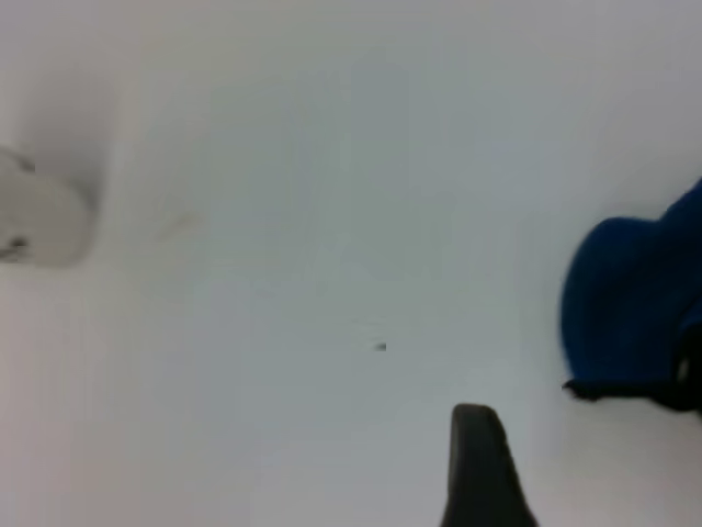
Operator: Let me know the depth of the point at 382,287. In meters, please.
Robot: 0.364 meters
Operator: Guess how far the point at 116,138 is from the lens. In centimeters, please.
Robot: 43.2 centimeters
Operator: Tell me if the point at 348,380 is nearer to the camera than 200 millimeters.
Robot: No
